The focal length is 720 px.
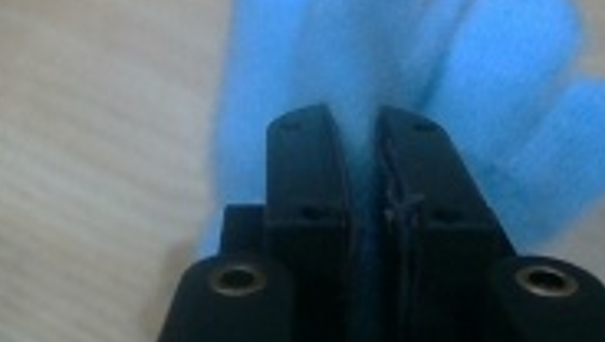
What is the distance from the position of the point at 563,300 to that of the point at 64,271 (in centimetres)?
17.8

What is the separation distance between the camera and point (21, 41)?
26.0 cm

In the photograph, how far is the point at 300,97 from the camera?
0.113 meters

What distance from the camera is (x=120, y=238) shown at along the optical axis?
220 mm

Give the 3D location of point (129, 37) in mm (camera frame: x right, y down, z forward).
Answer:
(-63, -48, 255)

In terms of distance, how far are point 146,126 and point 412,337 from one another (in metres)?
0.174

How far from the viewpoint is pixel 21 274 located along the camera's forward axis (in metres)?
0.218

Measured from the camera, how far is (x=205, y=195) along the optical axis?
22.3 cm

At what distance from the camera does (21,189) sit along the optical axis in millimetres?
232

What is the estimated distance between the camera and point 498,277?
72mm

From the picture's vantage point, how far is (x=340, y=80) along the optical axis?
0.355ft

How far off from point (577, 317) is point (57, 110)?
0.695 ft

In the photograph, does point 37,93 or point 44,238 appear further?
point 37,93

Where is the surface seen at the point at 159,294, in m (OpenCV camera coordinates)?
(-0.042, 0.036, 0.211)

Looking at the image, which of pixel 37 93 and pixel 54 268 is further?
pixel 37 93

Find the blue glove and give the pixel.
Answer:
[504,83]
